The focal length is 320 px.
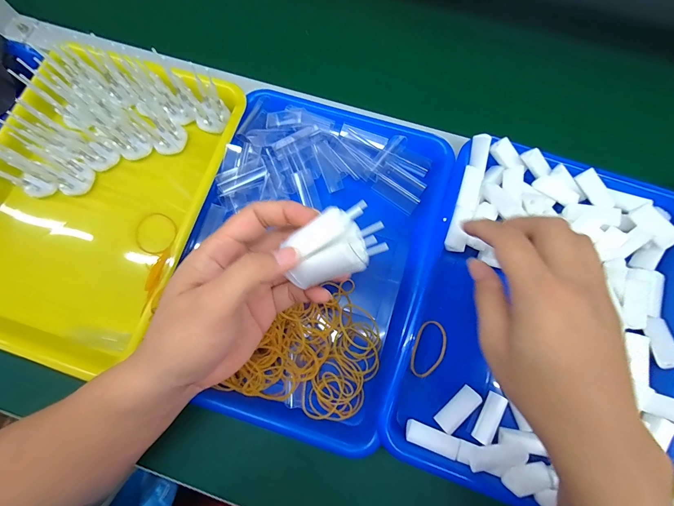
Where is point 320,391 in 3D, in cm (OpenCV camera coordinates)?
(-1.6, 13.4, 31.4)

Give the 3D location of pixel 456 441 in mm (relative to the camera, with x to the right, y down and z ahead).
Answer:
(107, 169, 292)

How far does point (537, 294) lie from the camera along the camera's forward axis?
198 mm

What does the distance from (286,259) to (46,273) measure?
14.65 inches

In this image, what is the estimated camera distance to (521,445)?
281 millimetres

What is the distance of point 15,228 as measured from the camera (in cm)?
37.1

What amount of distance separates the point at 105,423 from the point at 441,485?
282 mm

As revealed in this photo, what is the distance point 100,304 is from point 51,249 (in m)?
0.091

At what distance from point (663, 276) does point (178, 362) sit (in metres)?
0.443

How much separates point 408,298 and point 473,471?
156 mm

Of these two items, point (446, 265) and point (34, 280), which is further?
point (34, 280)

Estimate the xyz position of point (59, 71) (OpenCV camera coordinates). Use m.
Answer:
(-0.312, -0.204, 0.365)

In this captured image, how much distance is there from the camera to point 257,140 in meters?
0.353

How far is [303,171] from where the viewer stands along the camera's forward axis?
0.365 m

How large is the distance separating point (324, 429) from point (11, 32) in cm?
63.5

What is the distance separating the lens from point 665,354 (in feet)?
0.968

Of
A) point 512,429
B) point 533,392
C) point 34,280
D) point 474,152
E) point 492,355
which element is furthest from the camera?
point 34,280

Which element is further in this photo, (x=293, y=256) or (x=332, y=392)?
(x=332, y=392)

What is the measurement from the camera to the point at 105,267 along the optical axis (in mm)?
439

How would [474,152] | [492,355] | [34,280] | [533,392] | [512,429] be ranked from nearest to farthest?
[533,392] < [492,355] < [512,429] < [474,152] < [34,280]

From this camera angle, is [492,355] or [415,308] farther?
[415,308]

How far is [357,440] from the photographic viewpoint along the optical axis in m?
0.293

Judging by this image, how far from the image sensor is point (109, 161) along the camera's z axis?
365 mm
